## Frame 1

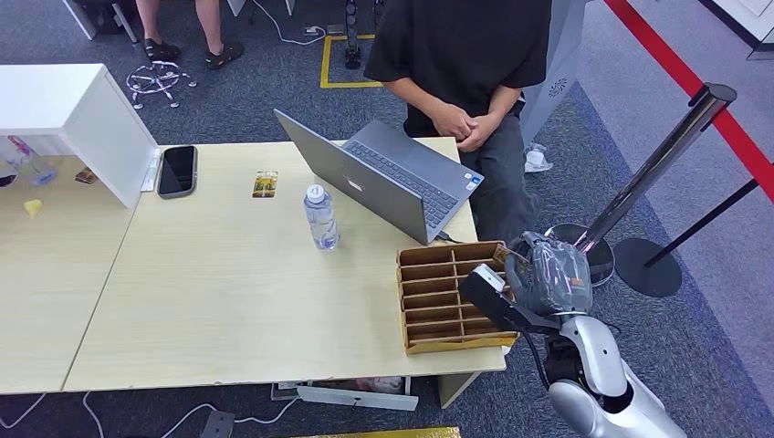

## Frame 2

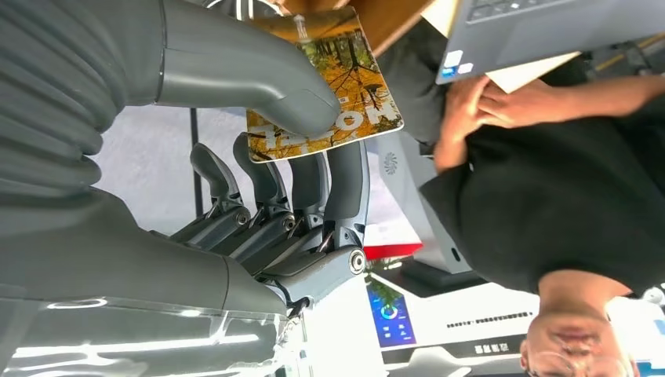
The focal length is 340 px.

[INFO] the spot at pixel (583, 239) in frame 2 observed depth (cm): 53
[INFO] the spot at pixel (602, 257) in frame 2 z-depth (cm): 52
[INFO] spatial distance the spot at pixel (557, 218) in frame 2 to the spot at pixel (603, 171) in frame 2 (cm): 10
